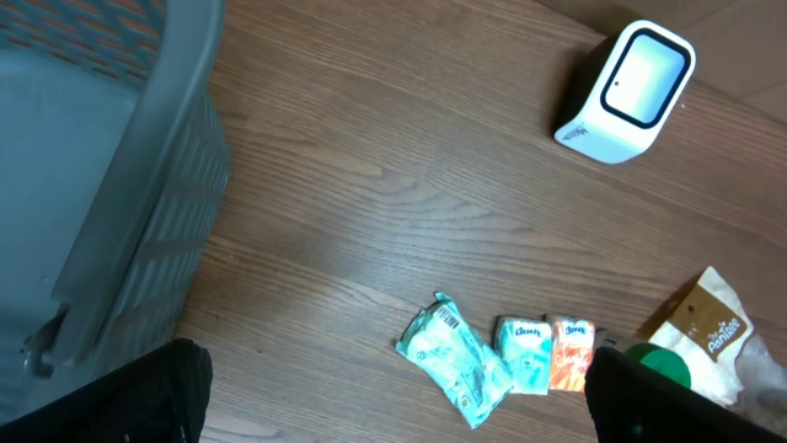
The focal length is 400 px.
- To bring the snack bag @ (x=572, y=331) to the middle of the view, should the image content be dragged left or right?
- left
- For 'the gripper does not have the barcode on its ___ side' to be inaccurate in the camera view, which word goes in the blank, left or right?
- right
